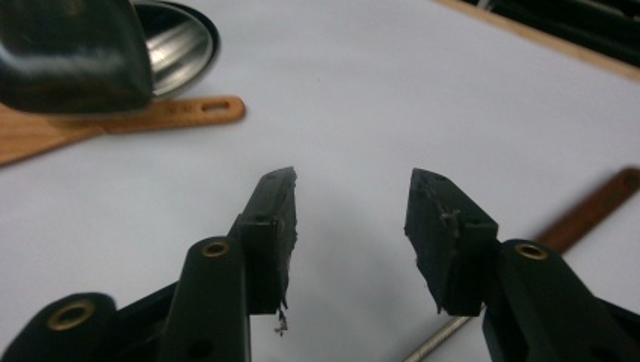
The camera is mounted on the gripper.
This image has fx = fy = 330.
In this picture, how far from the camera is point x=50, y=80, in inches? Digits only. 6.8
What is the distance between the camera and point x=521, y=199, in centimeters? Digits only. 22.1
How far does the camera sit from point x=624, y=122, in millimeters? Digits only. 269
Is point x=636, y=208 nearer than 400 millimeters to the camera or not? Yes.
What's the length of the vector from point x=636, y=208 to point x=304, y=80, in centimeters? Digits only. 25.6
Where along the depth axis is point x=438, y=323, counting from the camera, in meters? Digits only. 0.174
